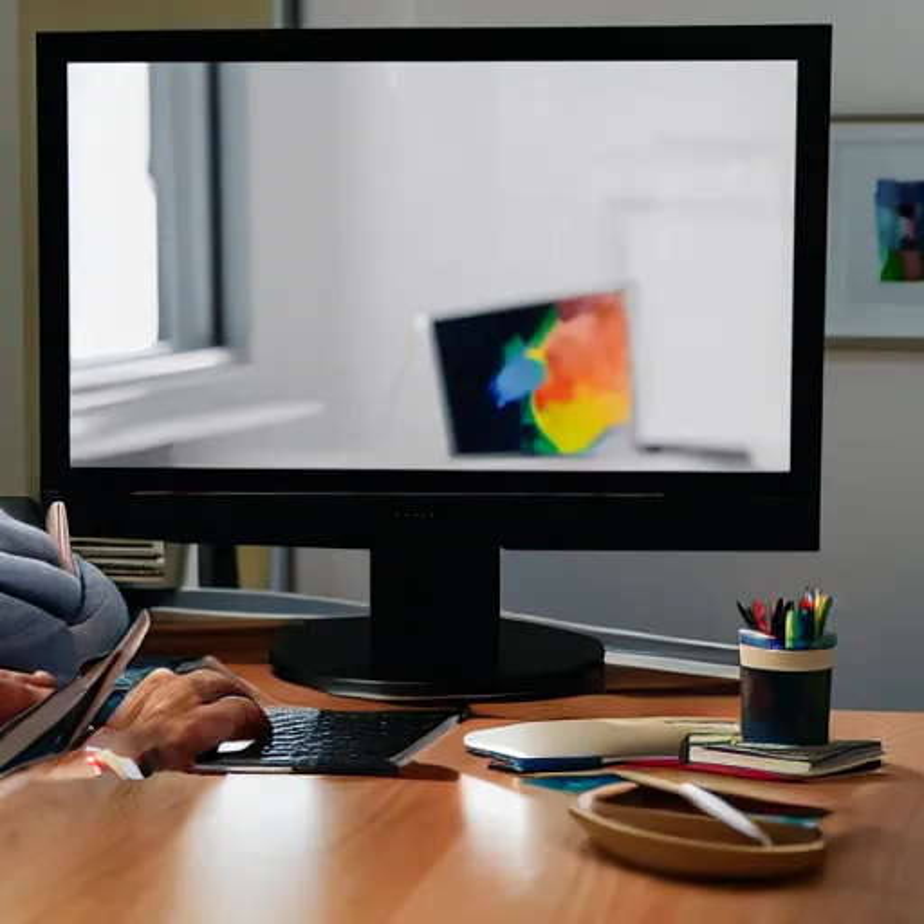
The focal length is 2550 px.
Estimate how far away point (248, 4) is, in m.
2.464
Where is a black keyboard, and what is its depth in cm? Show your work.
Location: (340, 740)
Edge pixels: (201, 762), (462, 717)
Size in the image = √((462 - 201)² + (762 - 717)²) = 265 px
Physical size ≈ 17.3 cm
Distance = focal length · physical size / size in the image = 2550 · 17.3 / 265 = 166.5 cm
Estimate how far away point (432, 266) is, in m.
1.910
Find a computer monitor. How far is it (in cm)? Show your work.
Location: (434, 313)
Edge pixels: (44, 307), (818, 318)
Size in the image = √((818 - 44)² + (318 - 307)²) = 774 px
Physical size ≈ 57.9 cm
Distance = focal length · physical size / size in the image = 2550 · 57.9 / 774 = 190.8 cm
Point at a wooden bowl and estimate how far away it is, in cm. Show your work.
Location: (693, 841)
Edge pixels: (572, 816), (822, 863)
Size in the image = √((822 - 572)² + (863 - 816)²) = 254 px
Physical size ≈ 14.1 cm
Distance = focal length · physical size / size in the image = 2550 · 14.1 / 254 = 141.6 cm
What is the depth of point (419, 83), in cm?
190.5
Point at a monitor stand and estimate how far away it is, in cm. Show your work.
Location: (437, 634)
Edge pixels: (286, 627), (603, 648)
Size in the image = √((603 - 286)² + (648 - 627)²) = 318 px
Physical size ≈ 24.0 cm
Distance = focal length · physical size / size in the image = 2550 · 24.0 / 318 = 192.5 cm
